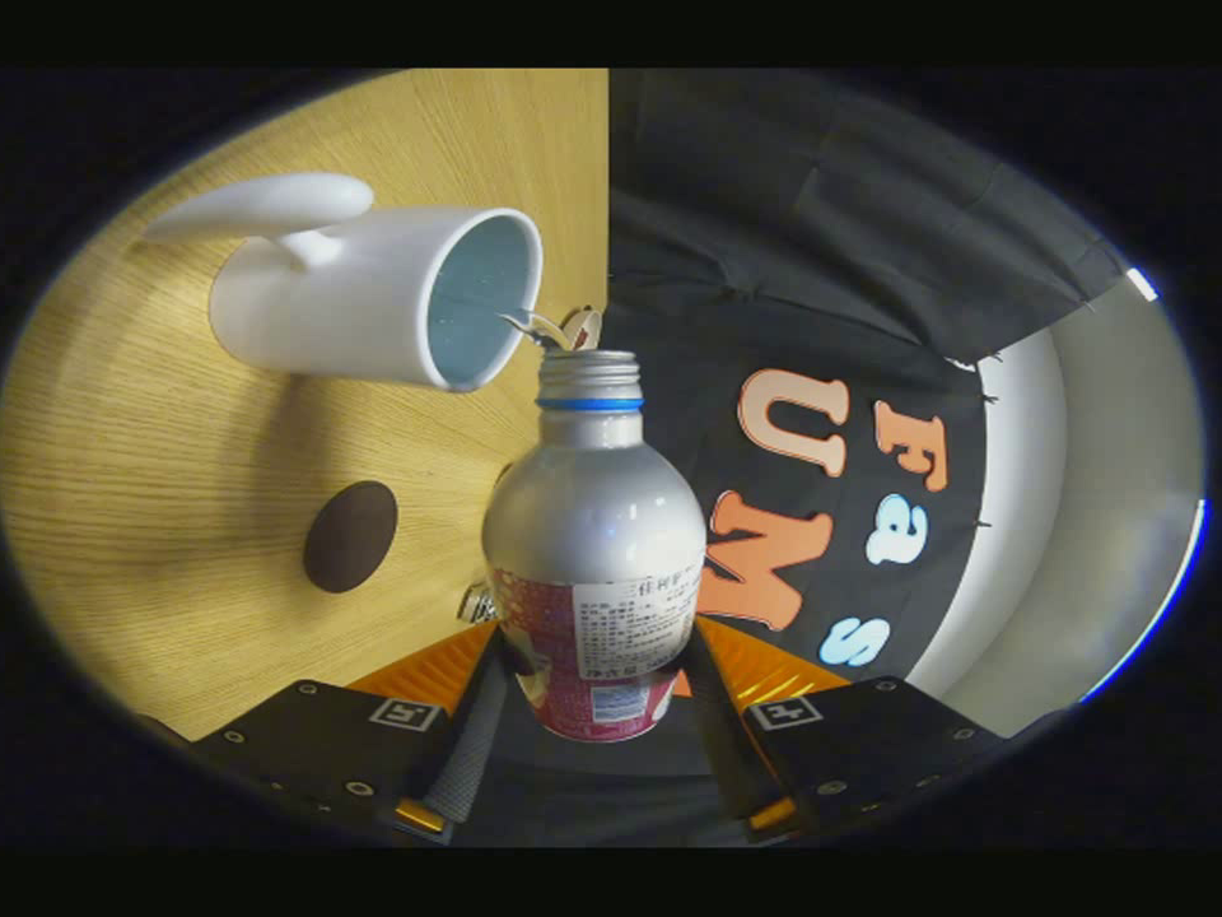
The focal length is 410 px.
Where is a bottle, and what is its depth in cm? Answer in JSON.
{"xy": [595, 535], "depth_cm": 9.5}
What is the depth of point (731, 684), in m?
0.090
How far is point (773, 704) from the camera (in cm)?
7.1
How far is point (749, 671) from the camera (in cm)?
9.6
